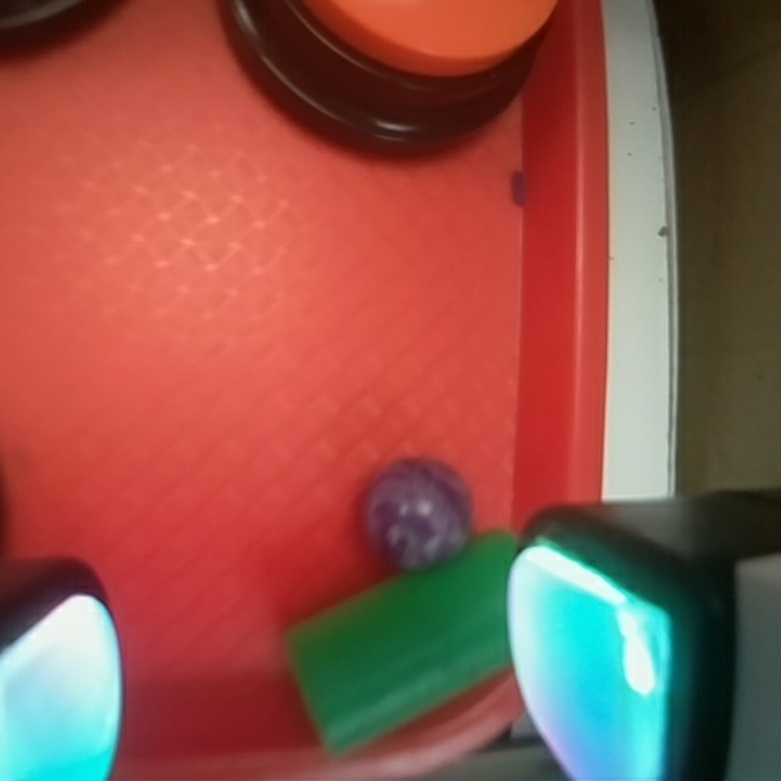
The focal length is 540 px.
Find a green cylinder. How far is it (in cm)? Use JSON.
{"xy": [415, 641], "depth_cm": 11.3}
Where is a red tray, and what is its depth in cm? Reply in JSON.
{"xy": [194, 309], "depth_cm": 13.4}
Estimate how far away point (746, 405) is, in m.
0.160
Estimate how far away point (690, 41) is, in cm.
16.9
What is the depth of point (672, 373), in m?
0.179
